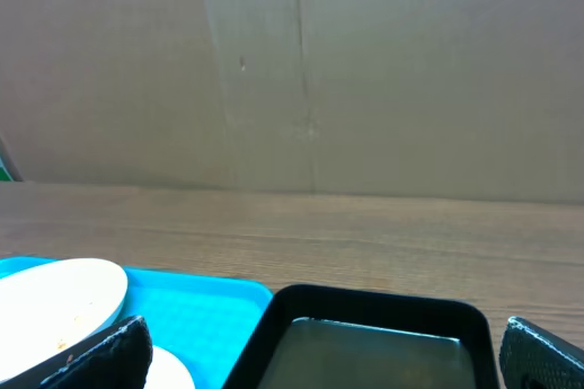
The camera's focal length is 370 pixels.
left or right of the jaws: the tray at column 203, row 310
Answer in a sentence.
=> Horizontally, the tray at column 203, row 310 is offset from the gripper to the left.
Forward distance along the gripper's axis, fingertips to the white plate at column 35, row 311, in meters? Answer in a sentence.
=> In the gripper's forward direction, the gap from the tips to the white plate at column 35, row 311 measures 0.233 meters.
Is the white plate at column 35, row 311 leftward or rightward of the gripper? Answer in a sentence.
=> To line up with the white plate at column 35, row 311, the gripper must shift left.
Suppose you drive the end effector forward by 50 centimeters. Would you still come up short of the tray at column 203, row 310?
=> No.
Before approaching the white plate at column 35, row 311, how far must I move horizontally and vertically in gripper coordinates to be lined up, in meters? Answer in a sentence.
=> The sideways and vertical offset from the gripper's axis to the white plate at column 35, row 311 is 0.313 meters to the left and 0.200 meters down.
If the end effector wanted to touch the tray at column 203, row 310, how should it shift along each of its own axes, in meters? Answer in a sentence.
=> In the end effector's own frame, reaching the tray at column 203, row 310 takes a move of 0.128 meters to the left, 0.193 meters down and 0.230 meters forward.
